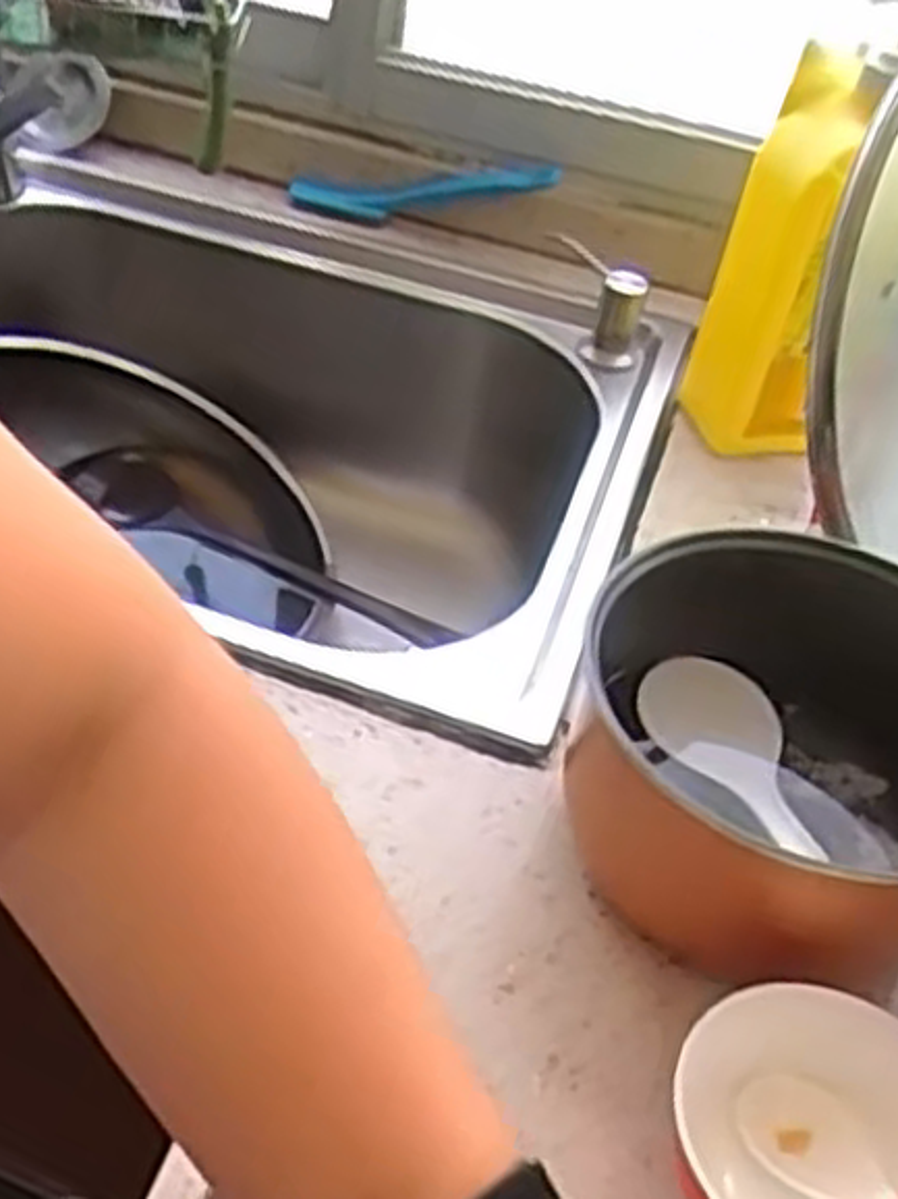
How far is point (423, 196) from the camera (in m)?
1.012
